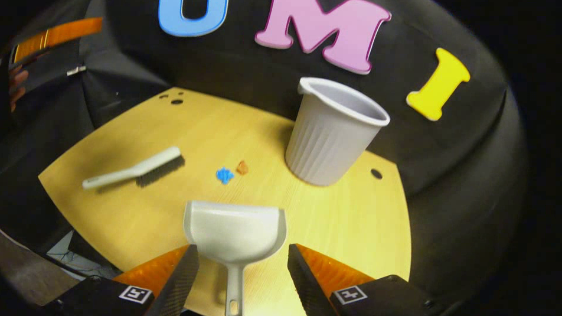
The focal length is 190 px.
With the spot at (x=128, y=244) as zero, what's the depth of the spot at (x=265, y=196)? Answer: About 156 millimetres
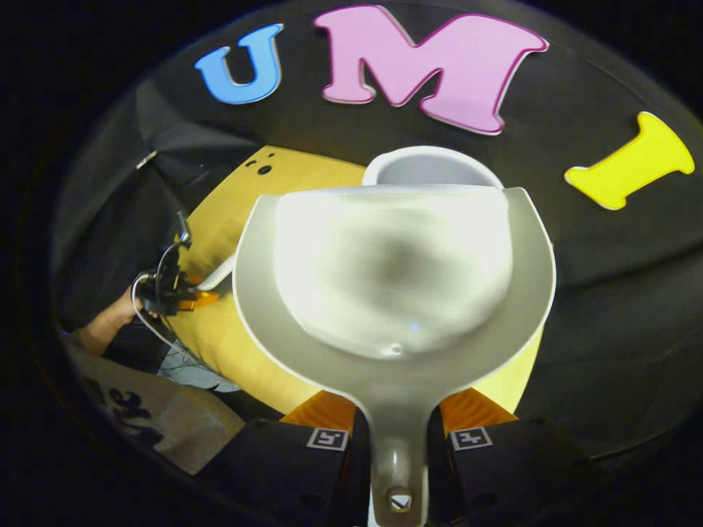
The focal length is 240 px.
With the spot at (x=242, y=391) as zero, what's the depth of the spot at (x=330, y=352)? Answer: About -272 millimetres
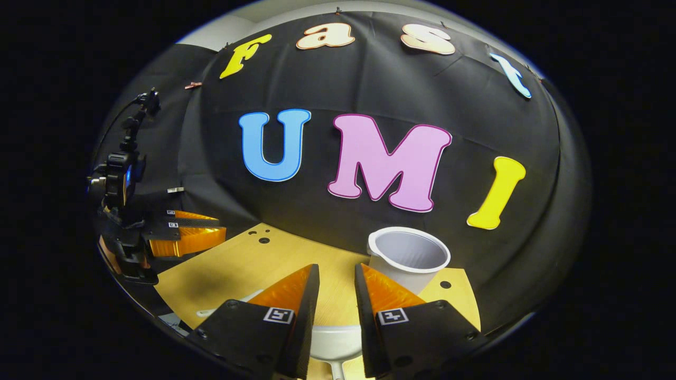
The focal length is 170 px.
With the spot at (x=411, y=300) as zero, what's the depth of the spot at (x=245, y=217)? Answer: About 731 millimetres
